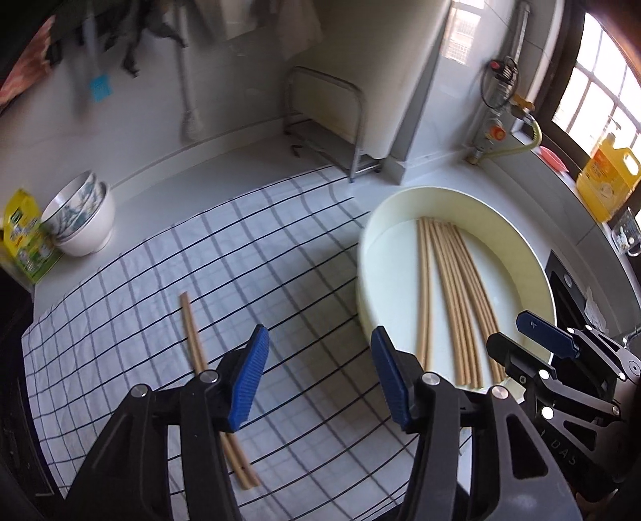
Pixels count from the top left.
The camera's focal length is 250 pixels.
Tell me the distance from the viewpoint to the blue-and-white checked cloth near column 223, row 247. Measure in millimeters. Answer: That's 312 millimeters.
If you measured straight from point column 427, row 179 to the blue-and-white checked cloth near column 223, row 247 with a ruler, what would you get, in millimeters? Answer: Around 398 millimeters.
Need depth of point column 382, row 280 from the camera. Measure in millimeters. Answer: Close to 277 millimeters.
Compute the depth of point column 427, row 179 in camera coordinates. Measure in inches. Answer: Point column 427, row 179 sits about 17.3 inches away.
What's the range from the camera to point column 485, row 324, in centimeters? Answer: Roughly 25.2 centimeters from the viewpoint.
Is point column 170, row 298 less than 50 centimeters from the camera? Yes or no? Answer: Yes
